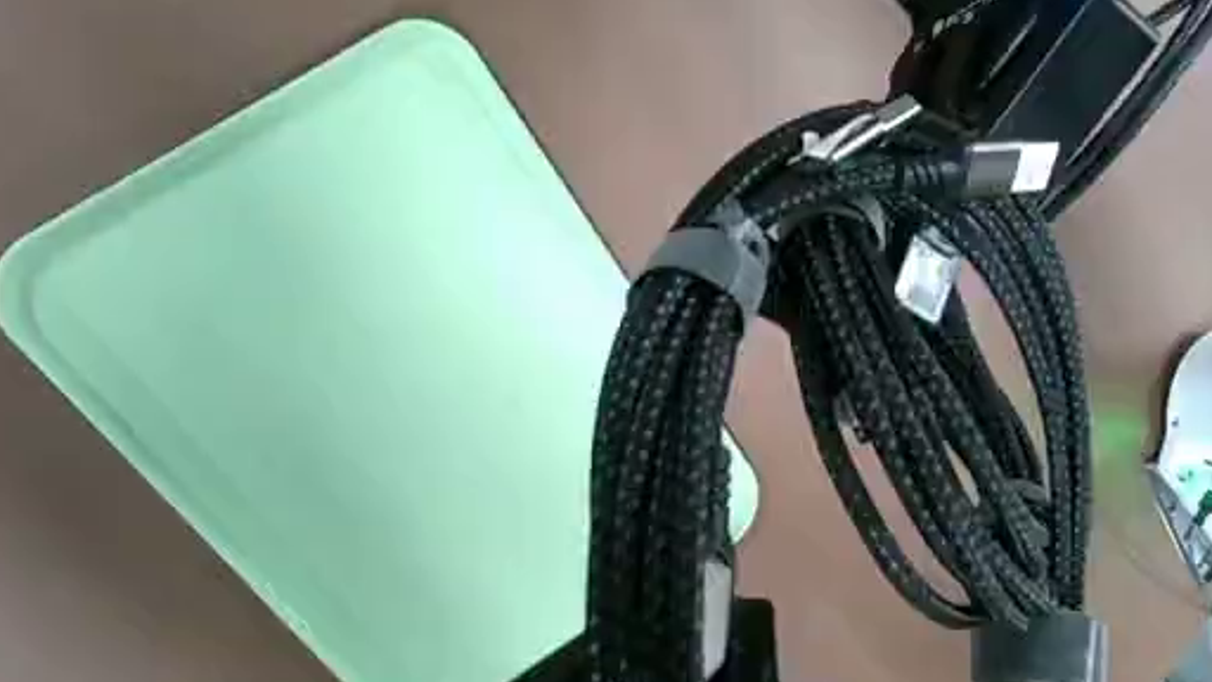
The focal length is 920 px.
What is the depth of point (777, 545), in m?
0.648
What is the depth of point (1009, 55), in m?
0.295
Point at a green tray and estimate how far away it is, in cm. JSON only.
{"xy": [332, 323], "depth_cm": 50.0}
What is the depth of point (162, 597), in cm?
47.3
